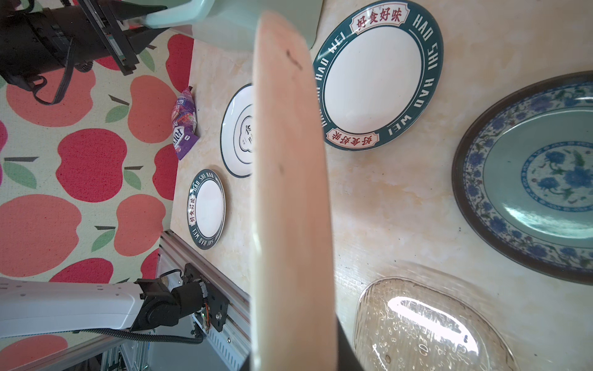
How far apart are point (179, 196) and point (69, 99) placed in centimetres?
33.0

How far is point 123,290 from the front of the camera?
36.2cm

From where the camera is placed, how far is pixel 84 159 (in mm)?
542

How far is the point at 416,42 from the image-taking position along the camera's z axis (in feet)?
0.828

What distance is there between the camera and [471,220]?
0.199 metres

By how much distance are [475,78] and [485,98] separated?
2.3cm

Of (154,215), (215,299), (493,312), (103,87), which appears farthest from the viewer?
(154,215)

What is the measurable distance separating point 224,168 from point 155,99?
0.369m

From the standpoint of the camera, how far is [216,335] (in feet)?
1.532

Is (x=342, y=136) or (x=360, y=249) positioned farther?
(x=342, y=136)

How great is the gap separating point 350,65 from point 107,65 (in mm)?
647

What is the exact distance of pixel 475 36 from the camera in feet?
0.715

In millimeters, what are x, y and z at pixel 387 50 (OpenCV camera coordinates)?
(119, -159, 274)

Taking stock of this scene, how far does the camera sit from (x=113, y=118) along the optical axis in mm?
573

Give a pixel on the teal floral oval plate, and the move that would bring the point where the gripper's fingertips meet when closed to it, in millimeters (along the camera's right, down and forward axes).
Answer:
[526, 179], offset (205, -50, 91)

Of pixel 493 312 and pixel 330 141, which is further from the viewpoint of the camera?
pixel 330 141

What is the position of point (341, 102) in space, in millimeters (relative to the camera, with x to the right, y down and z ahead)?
(66, -108, 311)

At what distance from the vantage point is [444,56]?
0.234 meters
